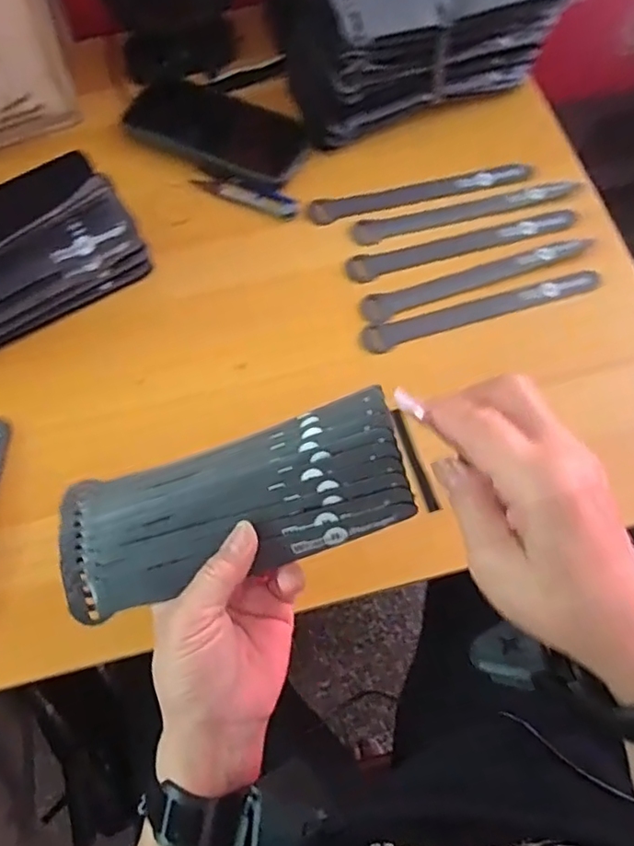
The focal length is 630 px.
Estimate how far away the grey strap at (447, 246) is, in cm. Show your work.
Edges: (346, 273), (576, 220)
Physical span ~ 19.4 cm
Span in the image = sqrt((576 - 346)**2 + (273 - 220)**2) = 236 px
Depth = focal length * physical span / span in the image = 630 * 19.4 / 236 = 51.8 cm
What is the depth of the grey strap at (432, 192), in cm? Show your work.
Edges: (307, 215), (532, 172)
Physical span ~ 19.7 cm
Span in the image = sqrt((532 - 307)**2 + (215 - 172)**2) = 229 px
Depth = focal length * physical span / span in the image = 630 * 19.7 / 229 = 54.2 cm
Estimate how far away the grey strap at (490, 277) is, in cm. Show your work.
Edges: (361, 313), (585, 239)
Physical span ~ 19.0 cm
Span in the image = sqrt((585 - 361)**2 + (313 - 239)**2) = 236 px
Depth = focal length * physical span / span in the image = 630 * 19.0 / 236 = 50.7 cm
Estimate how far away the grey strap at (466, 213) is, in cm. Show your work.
Edges: (352, 236), (579, 189)
Physical span ~ 19.5 cm
Span in the image = sqrt((579 - 352)**2 + (236 - 189)**2) = 232 px
Depth = focal length * physical span / span in the image = 630 * 19.5 / 232 = 53.0 cm
